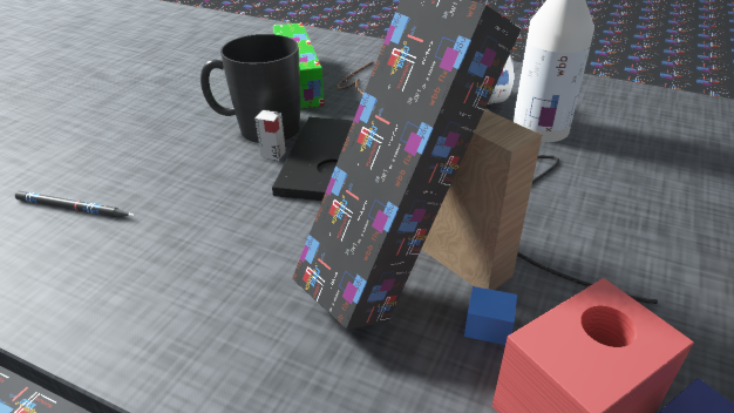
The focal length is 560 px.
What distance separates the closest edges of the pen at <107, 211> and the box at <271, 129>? 15 cm
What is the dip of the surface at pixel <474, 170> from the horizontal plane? 90 deg
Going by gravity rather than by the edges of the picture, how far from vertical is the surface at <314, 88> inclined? 0 deg
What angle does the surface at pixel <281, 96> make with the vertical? 4 deg
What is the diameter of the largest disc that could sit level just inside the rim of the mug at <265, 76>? 8 cm
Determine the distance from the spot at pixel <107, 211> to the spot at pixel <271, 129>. 18 cm
